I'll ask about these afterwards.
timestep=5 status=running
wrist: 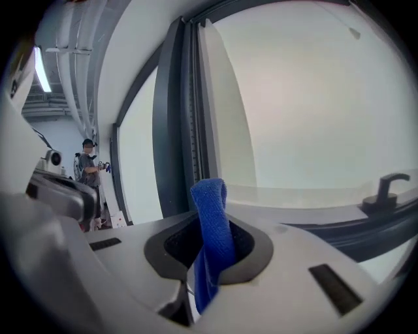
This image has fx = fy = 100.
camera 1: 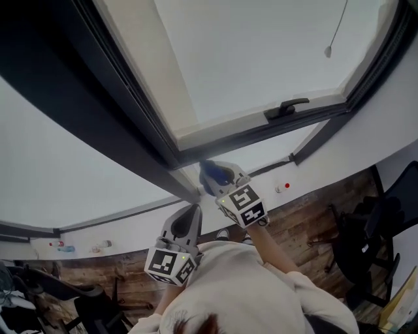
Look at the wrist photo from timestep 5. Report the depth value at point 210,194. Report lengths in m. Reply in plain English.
Point 210,194 sits about 0.075 m away.
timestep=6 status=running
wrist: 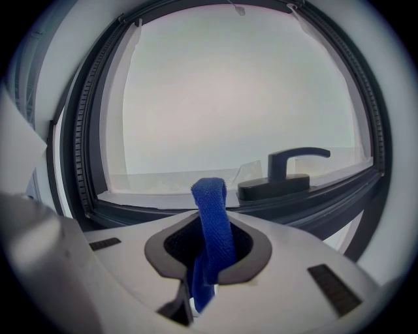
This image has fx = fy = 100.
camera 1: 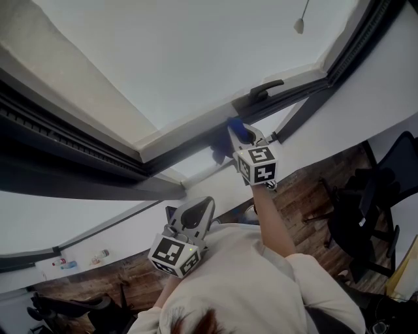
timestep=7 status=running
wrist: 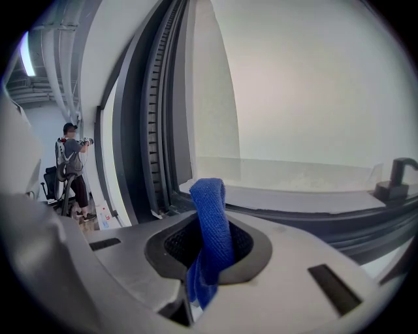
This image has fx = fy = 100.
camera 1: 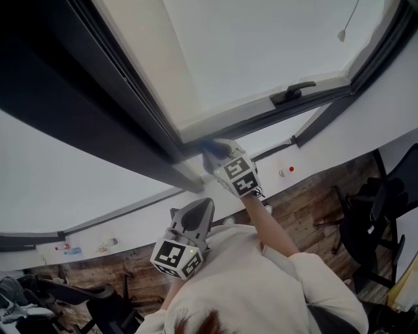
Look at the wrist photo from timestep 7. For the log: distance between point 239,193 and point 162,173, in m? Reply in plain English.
Approximately 0.119 m.
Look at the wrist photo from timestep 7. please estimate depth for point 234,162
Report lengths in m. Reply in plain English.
Somewhere near 0.155 m.
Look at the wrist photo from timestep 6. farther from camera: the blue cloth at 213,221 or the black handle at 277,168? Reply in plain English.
Looks like the black handle.
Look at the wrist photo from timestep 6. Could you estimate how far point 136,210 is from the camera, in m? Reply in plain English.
Somewhere near 0.123 m.
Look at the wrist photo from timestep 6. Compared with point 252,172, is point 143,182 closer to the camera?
no
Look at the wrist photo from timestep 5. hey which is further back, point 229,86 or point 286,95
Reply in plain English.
My answer is point 229,86.
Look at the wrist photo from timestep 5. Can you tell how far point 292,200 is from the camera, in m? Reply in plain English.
0.162 m.
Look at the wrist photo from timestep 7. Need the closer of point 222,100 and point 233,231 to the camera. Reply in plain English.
It's point 233,231.
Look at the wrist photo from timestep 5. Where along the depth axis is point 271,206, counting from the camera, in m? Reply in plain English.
Its depth is about 0.186 m.
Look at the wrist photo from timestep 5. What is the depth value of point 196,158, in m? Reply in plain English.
0.203 m.
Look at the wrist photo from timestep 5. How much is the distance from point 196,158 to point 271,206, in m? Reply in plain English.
It's about 0.194 m.
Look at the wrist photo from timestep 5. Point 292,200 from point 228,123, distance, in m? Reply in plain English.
The distance is about 0.227 m.
